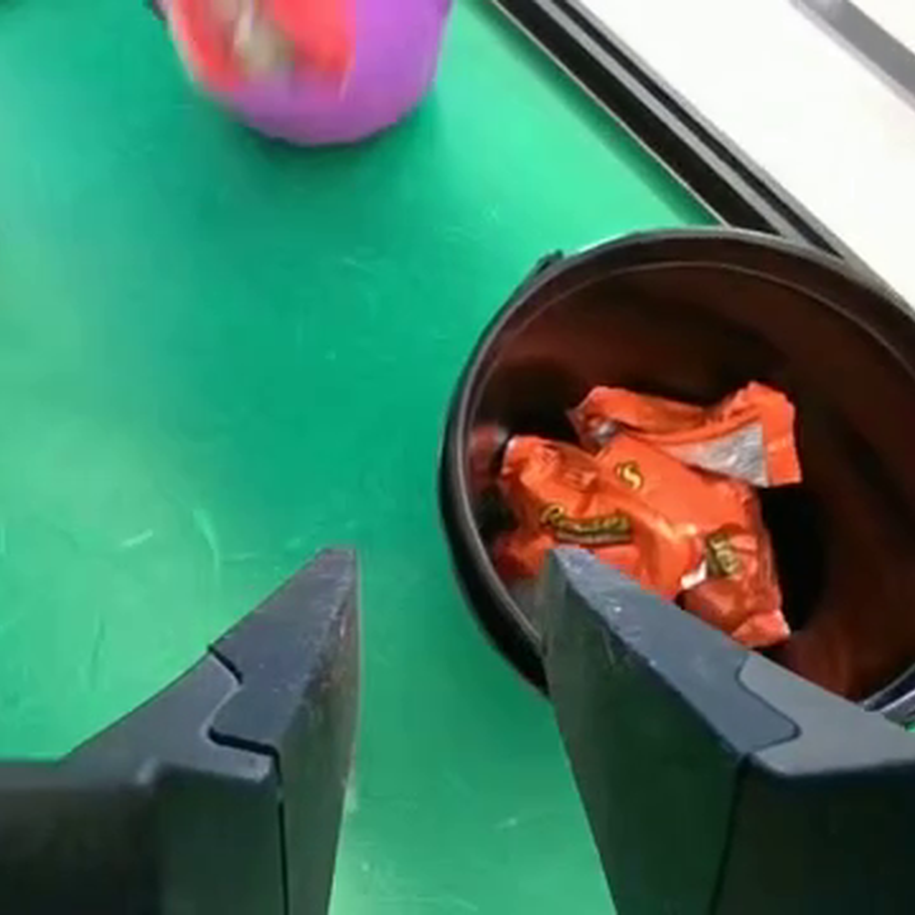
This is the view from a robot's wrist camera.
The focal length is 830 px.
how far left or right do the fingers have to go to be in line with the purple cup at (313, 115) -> Left: 4.7 cm.
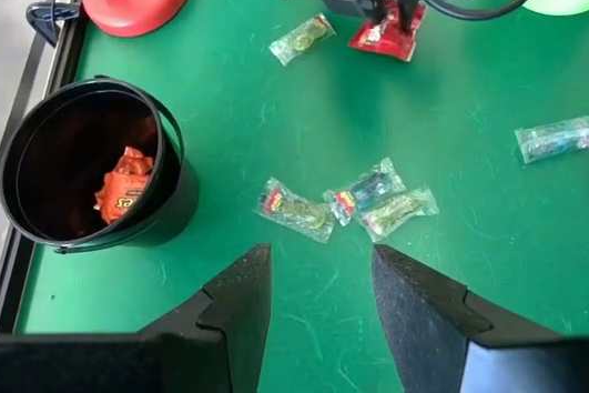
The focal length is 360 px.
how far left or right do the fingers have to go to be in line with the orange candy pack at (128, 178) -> Left: 17.0 cm.
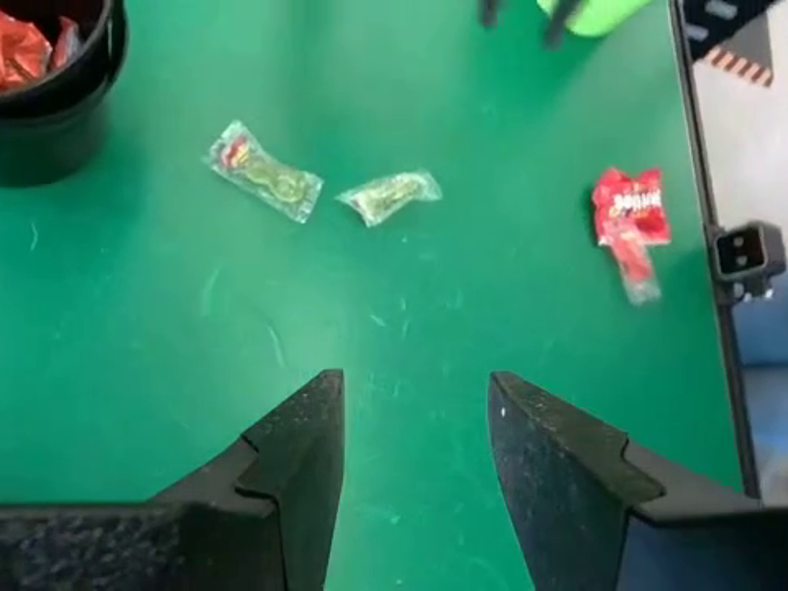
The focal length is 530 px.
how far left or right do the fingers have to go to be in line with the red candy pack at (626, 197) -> Right: 21.3 cm.
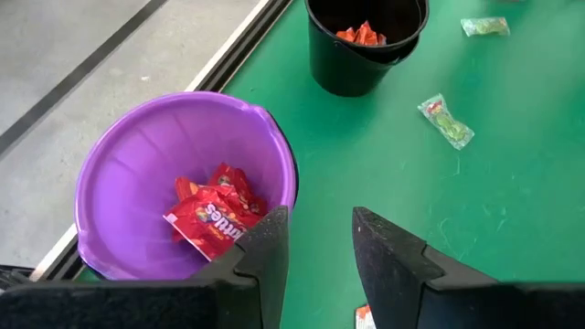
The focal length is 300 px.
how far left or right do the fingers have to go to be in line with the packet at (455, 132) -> Right: 21.3 cm.
